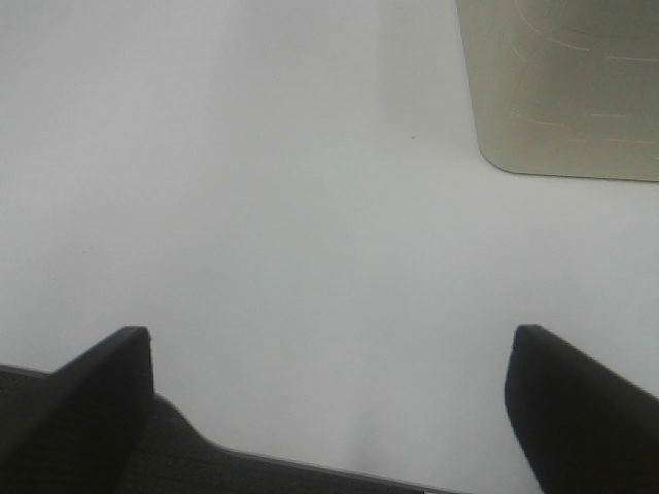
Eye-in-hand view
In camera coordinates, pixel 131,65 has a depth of 50.3 centimeters.
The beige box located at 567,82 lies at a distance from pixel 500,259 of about 13.2 centimeters.
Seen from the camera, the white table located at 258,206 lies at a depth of 41.4 centimeters.
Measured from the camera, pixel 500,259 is 39.2 centimeters away.
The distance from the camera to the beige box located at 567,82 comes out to 34.1 centimeters.
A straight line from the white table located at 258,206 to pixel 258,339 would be 11.2 centimeters long.
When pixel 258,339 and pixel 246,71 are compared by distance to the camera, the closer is pixel 258,339.
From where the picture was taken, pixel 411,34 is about 53.7 centimeters away.
